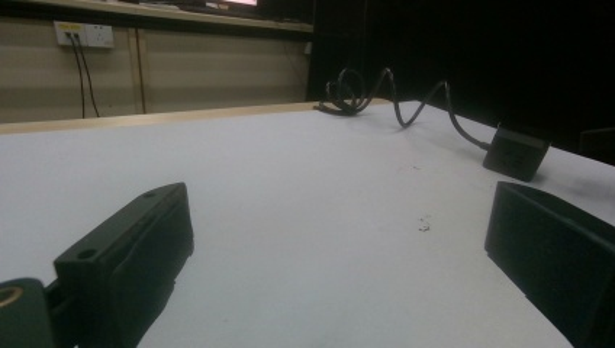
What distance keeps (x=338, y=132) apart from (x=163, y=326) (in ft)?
1.125

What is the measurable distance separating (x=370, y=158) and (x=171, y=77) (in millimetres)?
1275

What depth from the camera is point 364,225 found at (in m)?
0.266

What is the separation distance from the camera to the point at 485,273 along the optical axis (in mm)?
234

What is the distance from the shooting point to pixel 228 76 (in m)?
1.548

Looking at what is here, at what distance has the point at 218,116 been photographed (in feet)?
1.592

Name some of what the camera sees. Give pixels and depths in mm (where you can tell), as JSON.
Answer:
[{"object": "block", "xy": [514, 154], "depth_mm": 386}, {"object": "cable", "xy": [363, 90]}, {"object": "wall socket", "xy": [83, 35], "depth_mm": 1121}]

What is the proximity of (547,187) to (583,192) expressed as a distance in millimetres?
45

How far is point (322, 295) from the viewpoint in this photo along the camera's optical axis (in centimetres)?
19.5

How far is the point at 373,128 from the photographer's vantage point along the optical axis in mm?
493

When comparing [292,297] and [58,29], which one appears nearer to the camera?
[292,297]

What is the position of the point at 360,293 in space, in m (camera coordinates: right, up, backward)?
(0.034, -0.076, -0.200)

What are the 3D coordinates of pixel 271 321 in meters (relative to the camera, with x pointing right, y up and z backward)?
(-0.020, -0.081, -0.174)

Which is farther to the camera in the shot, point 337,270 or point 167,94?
point 167,94

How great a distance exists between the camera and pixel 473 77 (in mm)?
840

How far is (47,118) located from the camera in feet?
3.828

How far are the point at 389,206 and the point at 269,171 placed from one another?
124 mm

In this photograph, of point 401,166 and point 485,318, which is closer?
point 485,318
